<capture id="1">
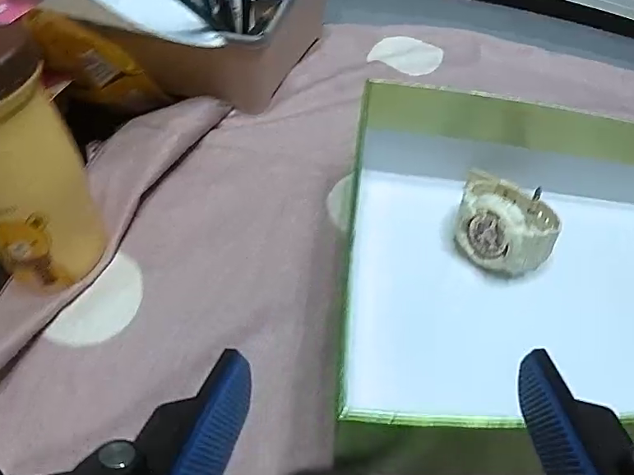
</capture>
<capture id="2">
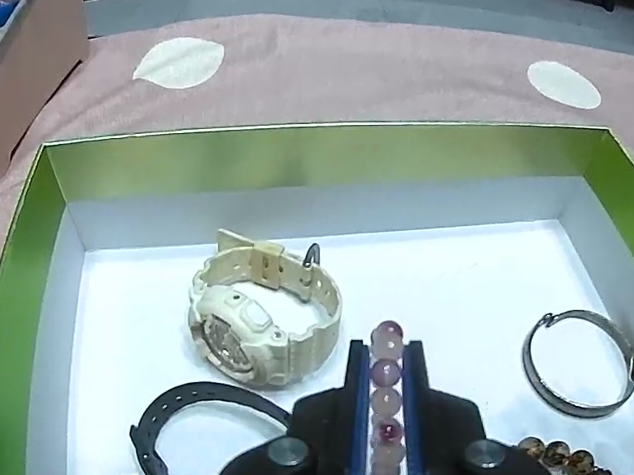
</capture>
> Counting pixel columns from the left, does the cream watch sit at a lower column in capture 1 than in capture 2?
No
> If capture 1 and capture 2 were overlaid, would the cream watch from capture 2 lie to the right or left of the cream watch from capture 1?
Left
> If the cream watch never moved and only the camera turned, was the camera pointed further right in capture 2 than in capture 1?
Yes
